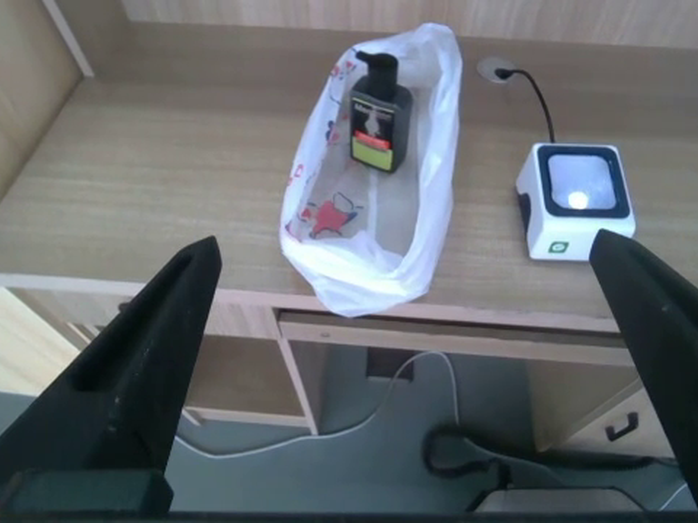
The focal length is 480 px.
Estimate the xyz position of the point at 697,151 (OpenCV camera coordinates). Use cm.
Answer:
(43.3, -13.7, 60.1)

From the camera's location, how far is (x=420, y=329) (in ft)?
1.84

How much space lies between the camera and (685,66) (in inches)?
27.60

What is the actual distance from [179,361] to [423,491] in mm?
1054

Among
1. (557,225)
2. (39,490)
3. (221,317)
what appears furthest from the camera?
(221,317)

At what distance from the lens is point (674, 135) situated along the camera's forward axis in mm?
618

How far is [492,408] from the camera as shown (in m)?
1.13

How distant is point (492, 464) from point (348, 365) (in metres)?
0.40

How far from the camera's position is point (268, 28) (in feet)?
2.46

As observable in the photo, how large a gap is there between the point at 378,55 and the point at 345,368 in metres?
0.85

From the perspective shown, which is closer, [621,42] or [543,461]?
[621,42]

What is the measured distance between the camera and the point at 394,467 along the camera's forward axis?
105.5 cm

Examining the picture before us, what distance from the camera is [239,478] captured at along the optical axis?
104.5 cm

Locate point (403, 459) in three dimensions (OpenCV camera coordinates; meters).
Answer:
(0.117, 0.440, 1.065)

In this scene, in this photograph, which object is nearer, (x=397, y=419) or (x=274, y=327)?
(x=274, y=327)

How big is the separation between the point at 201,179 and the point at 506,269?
35.9 cm

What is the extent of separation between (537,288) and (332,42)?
480 millimetres

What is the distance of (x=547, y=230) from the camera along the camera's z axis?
47.1cm

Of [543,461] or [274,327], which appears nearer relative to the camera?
[274,327]

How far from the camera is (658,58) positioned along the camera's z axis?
27.95 inches

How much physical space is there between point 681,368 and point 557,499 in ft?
3.65

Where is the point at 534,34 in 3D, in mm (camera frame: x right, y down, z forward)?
(273, -338, 722)

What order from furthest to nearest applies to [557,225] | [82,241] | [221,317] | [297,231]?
[221,317] > [82,241] > [557,225] > [297,231]
